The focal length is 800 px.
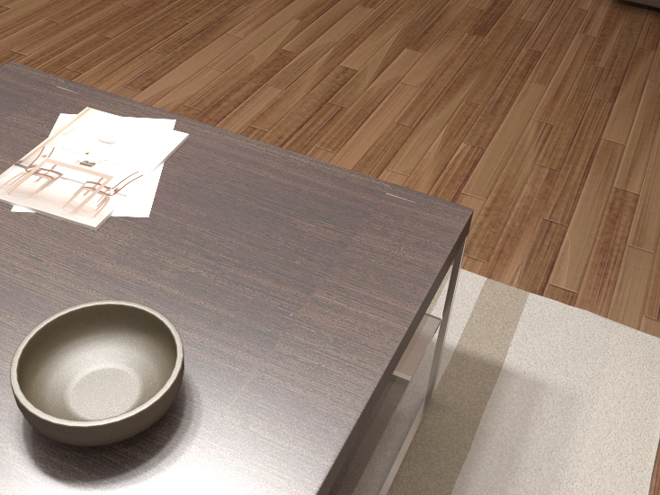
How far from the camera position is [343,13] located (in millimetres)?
3469

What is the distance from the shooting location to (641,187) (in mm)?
2581

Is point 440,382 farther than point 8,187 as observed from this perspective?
Yes

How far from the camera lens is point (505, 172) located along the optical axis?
260 centimetres

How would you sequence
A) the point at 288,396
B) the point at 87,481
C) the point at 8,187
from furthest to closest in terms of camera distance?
1. the point at 8,187
2. the point at 288,396
3. the point at 87,481

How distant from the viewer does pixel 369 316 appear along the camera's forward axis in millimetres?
1263

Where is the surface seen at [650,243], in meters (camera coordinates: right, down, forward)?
(0.95, -0.01, 2.36)

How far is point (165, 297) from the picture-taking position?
1.27 metres

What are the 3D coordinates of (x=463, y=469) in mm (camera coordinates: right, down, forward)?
(283, 470, 1711)

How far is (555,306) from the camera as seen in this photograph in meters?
2.11

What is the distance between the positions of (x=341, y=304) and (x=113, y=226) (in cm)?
43

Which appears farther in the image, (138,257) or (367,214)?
(367,214)

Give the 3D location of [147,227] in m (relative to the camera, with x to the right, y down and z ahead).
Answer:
(-0.32, -0.03, 1.39)

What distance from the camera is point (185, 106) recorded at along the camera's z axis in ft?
9.14

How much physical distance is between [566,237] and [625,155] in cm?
56

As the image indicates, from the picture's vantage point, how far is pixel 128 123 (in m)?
1.63

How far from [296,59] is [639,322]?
167 centimetres

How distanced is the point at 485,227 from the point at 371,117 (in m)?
0.68

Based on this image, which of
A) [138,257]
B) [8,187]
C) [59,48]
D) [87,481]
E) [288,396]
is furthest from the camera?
[59,48]

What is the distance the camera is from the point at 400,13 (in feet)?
11.5

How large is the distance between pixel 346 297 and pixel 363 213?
228 millimetres

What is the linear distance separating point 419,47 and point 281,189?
1.96 m

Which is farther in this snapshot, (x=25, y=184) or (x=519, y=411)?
(x=519, y=411)
